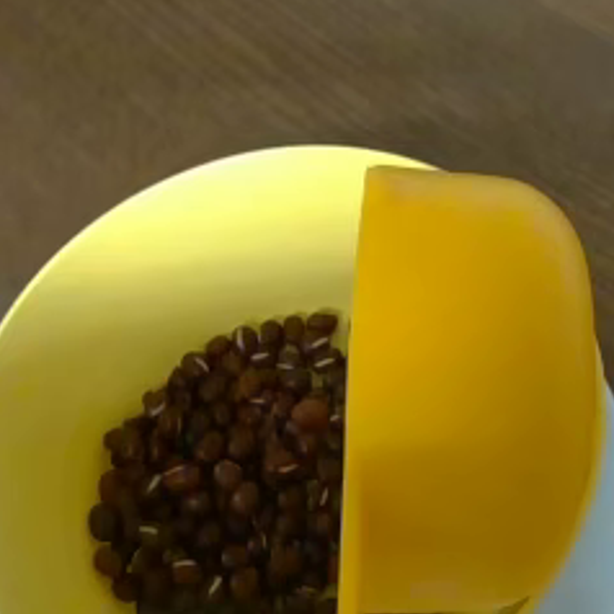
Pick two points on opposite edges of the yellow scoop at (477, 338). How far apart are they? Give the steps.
Real size ≈ 5.7 cm
Opposite edges: (466, 609), (485, 179)
Apparent size = sqrt((485 - 466)^2 + (609 - 179)^2) = 430 px
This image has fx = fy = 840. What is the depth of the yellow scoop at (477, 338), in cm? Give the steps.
Depth = focal length * real size / apparent size = 840 * 5.7 / 430 = 11.1 cm
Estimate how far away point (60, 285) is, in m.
0.173
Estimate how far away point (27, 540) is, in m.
0.163
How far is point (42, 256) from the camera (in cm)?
28.5
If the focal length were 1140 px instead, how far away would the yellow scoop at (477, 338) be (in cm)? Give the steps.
Depth = focal length * real size / apparent size = 1140 * 5.7 / 430 = 15.1 cm
